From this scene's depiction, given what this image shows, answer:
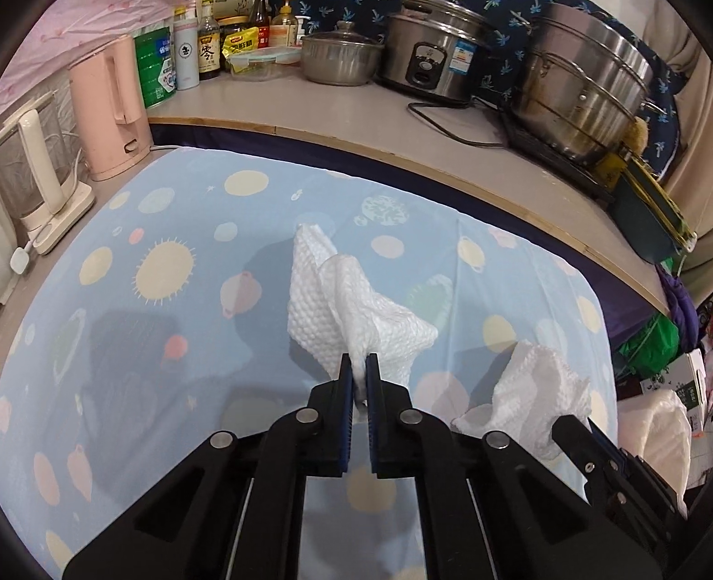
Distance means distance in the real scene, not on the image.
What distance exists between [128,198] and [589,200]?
78.3 cm

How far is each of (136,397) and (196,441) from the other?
0.188ft

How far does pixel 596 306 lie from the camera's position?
0.915 ft

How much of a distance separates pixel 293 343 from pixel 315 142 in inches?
10.62

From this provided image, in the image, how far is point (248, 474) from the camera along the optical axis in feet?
0.204

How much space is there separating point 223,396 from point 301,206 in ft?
0.636

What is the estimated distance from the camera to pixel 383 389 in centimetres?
9.4

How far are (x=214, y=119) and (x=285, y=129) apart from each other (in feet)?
0.445

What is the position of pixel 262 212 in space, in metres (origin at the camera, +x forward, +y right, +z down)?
(0.259, -0.093, -0.077)

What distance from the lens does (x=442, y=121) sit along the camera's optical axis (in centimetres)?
42.9

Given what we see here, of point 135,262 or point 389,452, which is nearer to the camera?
point 389,452

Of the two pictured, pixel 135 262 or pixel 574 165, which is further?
pixel 574 165

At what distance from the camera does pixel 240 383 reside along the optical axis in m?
0.168

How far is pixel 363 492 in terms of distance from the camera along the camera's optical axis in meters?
0.141

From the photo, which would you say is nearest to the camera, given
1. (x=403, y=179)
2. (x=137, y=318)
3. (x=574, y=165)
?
(x=137, y=318)

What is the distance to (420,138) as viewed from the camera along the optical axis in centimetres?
36.1

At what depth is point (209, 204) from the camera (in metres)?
0.257

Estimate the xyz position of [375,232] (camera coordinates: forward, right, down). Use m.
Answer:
(0.263, 0.018, -0.055)

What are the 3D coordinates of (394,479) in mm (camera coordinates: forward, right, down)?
(149, 24, 122)

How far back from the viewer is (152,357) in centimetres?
16.2

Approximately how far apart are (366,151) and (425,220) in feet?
0.406

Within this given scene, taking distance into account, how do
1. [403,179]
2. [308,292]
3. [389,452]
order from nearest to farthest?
1. [389,452]
2. [308,292]
3. [403,179]

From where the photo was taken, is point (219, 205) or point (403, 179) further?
point (403, 179)
